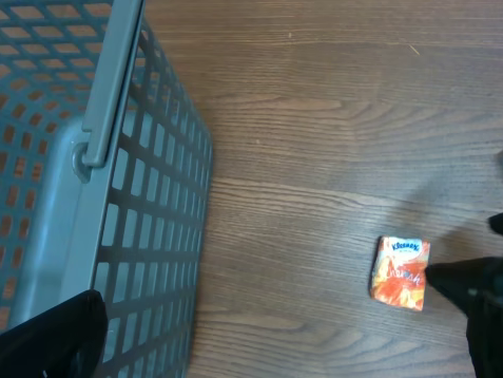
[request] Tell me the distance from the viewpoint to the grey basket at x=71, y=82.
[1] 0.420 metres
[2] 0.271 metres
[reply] 1
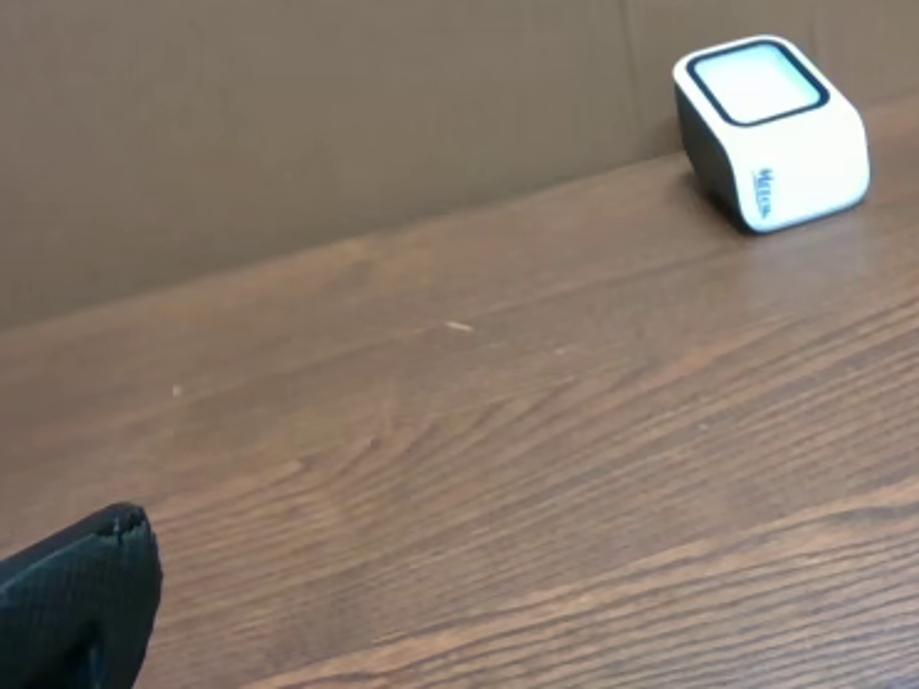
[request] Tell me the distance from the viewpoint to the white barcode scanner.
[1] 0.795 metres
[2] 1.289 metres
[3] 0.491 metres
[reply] 3
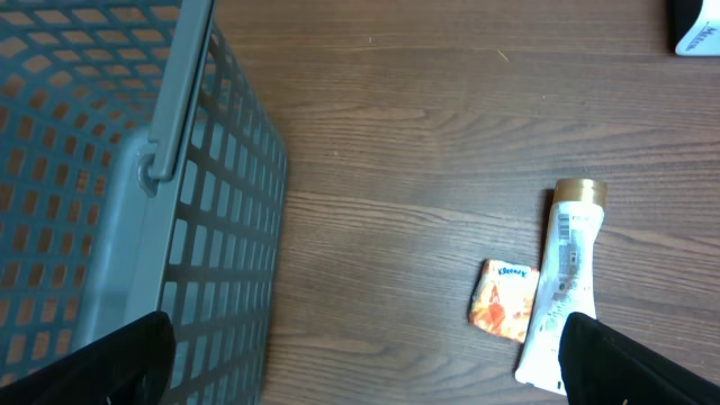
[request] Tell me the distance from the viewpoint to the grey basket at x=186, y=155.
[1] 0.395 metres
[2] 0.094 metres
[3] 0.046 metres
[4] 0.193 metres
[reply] 4
